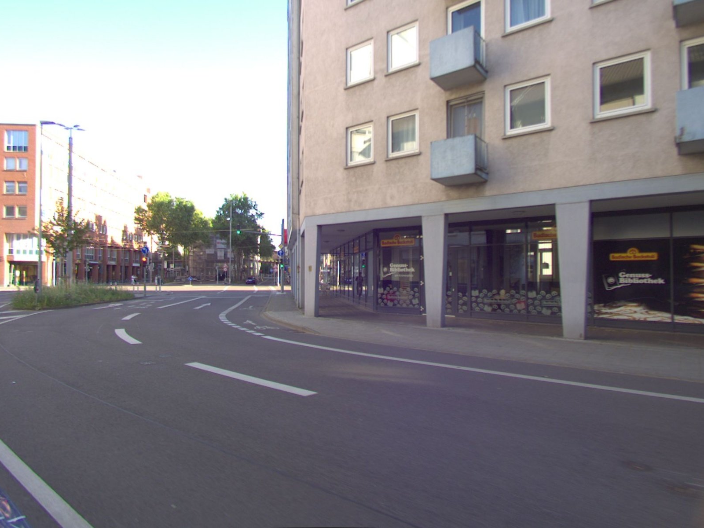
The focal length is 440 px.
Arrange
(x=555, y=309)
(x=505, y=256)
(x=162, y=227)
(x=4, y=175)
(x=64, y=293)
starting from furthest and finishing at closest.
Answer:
(x=162, y=227), (x=4, y=175), (x=64, y=293), (x=505, y=256), (x=555, y=309)

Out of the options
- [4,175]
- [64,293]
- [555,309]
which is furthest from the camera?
[4,175]

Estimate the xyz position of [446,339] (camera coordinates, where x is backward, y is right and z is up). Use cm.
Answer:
(-1141, 242, -188)

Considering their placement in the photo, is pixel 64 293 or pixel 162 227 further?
pixel 162 227

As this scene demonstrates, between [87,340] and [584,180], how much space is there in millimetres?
12853

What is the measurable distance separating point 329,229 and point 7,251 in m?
62.5

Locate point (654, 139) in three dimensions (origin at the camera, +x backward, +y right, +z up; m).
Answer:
(-10.37, 6.88, 2.75)

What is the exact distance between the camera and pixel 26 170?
196 ft

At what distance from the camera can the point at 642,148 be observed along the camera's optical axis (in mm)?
10497

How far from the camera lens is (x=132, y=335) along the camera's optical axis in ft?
37.1

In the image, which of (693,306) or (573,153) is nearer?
(573,153)

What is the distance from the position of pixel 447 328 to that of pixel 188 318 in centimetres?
1005

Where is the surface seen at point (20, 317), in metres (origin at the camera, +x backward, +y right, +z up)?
(-16.59, -13.05, -2.05)

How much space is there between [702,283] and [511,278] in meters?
7.03

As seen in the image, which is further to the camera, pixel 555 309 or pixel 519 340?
pixel 555 309

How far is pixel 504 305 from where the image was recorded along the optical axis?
15270 millimetres

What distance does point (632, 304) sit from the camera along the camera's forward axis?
517 inches

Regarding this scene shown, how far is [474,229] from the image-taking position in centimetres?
1826

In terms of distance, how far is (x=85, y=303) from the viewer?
24051 millimetres

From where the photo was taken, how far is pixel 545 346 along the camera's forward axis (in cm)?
1022

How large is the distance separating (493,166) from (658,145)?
12.1ft

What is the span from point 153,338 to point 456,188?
9.36 m

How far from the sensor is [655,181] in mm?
10354
